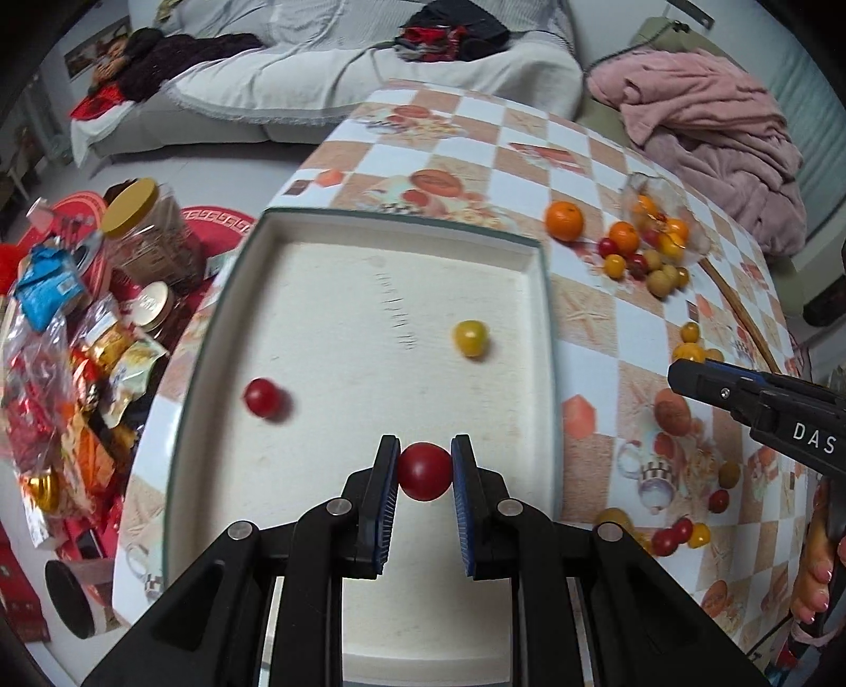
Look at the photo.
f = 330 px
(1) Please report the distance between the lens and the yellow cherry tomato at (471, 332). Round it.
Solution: 20 centimetres.
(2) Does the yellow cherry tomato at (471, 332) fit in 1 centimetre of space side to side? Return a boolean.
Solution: False
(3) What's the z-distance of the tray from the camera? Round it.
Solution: 21 centimetres.
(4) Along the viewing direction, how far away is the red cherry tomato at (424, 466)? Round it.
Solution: 11 centimetres.
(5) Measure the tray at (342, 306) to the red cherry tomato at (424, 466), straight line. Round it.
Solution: 14 centimetres.
